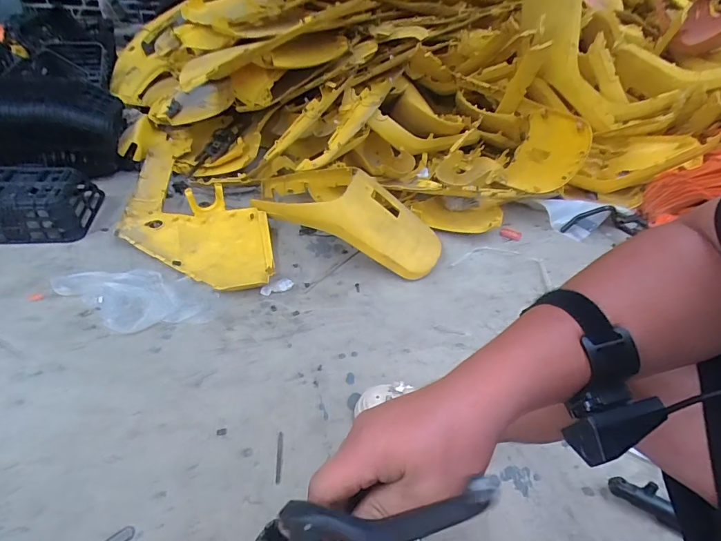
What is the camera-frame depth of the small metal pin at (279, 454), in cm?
74.9
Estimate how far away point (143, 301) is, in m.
0.994
